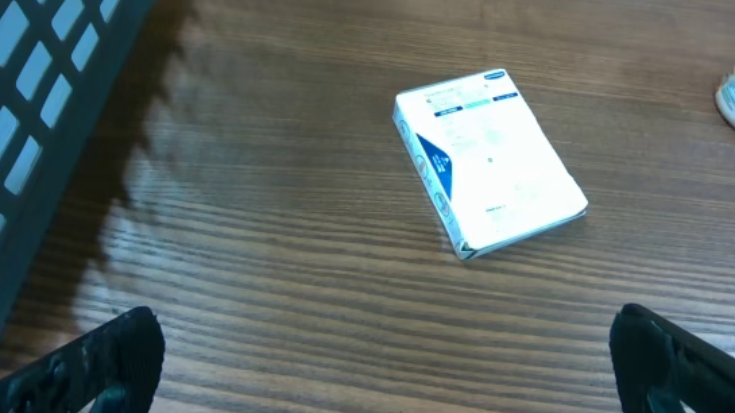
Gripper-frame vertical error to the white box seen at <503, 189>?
4.5 cm down
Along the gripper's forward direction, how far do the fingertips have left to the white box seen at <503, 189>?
approx. 15.0 cm
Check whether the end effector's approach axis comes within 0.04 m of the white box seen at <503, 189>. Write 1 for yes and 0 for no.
0
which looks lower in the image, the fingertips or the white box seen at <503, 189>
the fingertips
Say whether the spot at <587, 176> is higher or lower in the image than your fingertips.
higher
